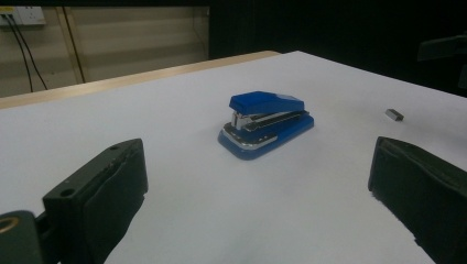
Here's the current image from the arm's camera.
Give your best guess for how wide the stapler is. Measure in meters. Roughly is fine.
0.07 meters
